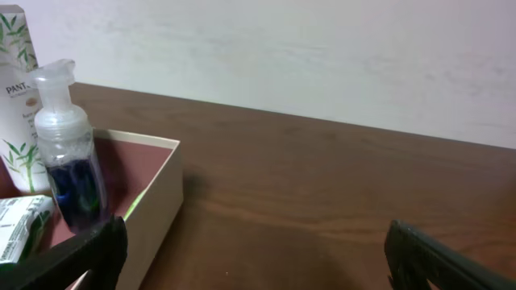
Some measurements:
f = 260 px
> How far away along the pointing direction is the bottle at (63, 127) from the gripper fingertips? (in millimetres)
About 146 millimeters
> teleop check: sideways distance from claw to the bottle at (63, 127)? (in millimetres)
Left: 174 millimeters
